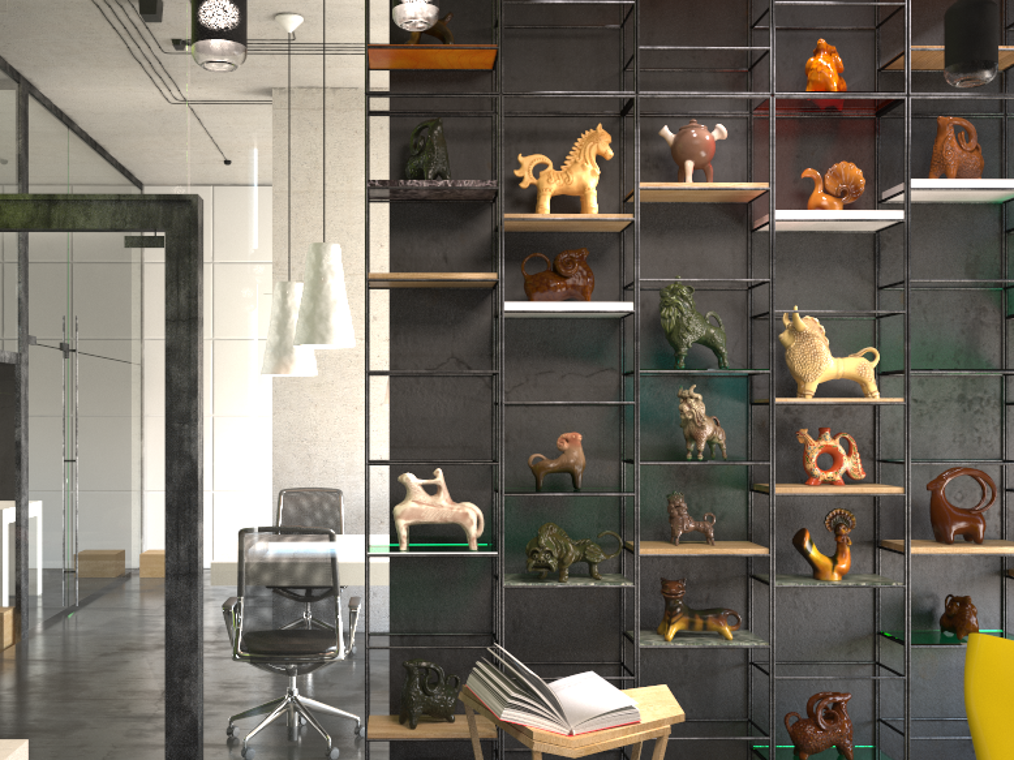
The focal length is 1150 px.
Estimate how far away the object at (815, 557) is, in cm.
435.4
